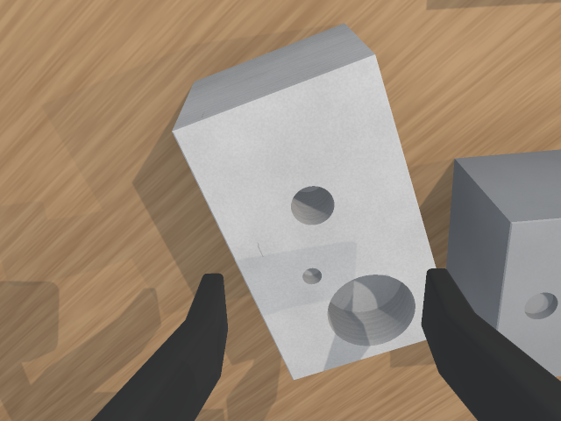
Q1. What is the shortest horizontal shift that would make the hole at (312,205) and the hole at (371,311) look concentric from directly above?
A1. 5.1 centimetres

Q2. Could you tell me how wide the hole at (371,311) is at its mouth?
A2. 3.4 centimetres

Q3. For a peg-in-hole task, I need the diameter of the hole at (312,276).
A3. 0.7 centimetres

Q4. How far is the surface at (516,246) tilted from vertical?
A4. 90 deg

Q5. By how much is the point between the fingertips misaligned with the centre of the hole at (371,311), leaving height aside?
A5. 3.1 centimetres

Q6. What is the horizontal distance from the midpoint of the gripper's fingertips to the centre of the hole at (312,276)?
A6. 0.7 centimetres

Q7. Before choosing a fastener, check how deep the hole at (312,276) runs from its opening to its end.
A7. 0.6 centimetres

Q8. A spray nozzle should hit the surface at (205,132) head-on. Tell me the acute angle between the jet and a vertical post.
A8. 0 deg

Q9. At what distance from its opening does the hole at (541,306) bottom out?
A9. 0.4 centimetres

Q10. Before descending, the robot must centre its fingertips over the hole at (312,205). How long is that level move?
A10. 2.3 centimetres

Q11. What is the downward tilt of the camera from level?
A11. 63 deg

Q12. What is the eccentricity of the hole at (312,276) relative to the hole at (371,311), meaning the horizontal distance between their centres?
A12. 2.9 centimetres

